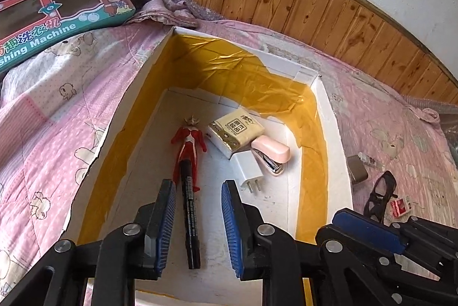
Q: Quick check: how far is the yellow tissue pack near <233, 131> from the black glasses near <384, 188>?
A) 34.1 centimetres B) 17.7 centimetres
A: A
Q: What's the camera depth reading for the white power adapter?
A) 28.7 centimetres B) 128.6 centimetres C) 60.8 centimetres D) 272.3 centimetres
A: A
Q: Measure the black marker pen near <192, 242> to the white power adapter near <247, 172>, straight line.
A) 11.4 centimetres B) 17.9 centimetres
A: A
